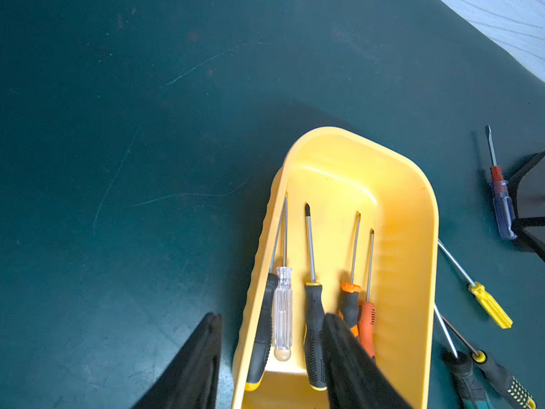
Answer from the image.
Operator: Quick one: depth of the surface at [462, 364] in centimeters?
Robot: 26.4 centimetres.
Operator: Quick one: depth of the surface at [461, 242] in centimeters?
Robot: 31.2 centimetres.
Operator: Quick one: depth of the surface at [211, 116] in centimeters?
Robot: 22.3 centimetres.
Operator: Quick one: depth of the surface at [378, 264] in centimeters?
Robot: 25.7 centimetres.
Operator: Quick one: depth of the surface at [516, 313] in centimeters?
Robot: 33.2 centimetres.
